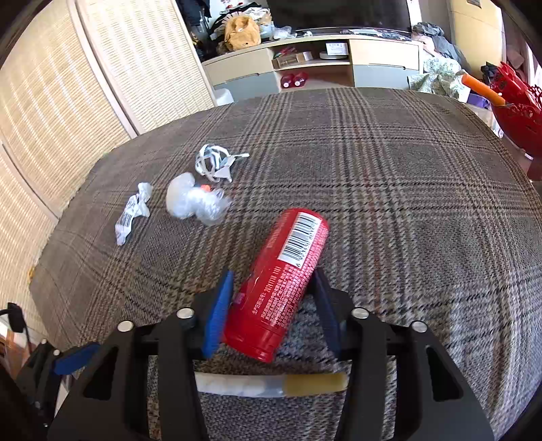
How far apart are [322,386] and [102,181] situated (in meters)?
0.529

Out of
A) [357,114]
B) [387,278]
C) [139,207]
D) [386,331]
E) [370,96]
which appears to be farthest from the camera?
[370,96]

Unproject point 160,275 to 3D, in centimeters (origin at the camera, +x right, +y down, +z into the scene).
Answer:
(-9.3, 4.4, 15.6)

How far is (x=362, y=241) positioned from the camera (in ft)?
0.435

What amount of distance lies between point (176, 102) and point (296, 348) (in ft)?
3.115

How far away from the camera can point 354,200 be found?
15.5 centimetres

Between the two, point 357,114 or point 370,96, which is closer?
point 357,114

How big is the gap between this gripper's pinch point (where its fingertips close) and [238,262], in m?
0.031

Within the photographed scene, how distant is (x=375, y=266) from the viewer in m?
0.119

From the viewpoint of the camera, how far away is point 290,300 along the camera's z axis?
10.2cm

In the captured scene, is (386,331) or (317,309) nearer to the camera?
(386,331)

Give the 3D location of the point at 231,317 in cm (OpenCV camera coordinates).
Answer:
(-2.0, 4.8, 9.8)

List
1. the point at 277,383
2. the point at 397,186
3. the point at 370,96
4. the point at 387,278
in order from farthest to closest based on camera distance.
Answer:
the point at 370,96, the point at 397,186, the point at 387,278, the point at 277,383

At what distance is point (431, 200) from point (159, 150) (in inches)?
16.26

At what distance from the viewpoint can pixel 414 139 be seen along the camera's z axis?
0.606ft

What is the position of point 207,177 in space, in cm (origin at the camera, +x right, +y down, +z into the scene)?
(-7.1, -5.1, 22.3)

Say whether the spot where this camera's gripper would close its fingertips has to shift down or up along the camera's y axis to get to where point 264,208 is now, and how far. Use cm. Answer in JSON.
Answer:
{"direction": "up", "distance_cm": 4.9}

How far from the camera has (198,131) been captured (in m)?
0.325

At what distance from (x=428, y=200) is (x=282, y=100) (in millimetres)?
293

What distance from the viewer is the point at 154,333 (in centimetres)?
6.5

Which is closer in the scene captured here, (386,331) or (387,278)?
(386,331)

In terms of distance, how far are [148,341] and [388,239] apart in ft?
0.488

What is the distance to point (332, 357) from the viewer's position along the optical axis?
0.094m

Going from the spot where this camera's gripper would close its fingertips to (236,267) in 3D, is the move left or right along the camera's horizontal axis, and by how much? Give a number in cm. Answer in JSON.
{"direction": "left", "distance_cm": 2.5}

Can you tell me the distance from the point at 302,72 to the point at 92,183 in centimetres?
140.2

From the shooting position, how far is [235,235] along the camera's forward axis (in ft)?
0.536

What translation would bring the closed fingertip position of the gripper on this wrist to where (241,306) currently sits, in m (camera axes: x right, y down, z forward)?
(-0.016, 0.006, -0.030)
